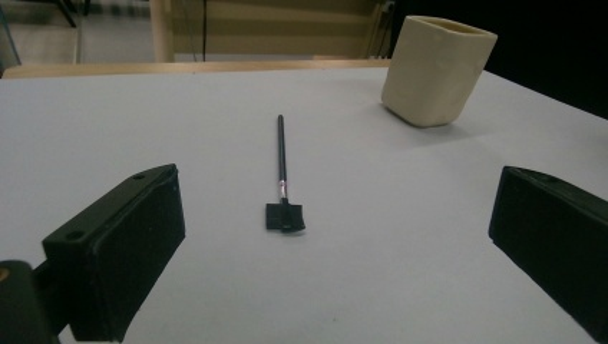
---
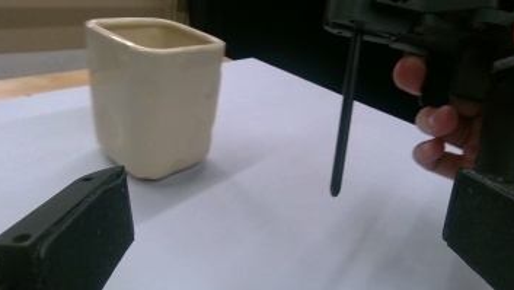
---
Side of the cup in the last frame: left.
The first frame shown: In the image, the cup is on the right.
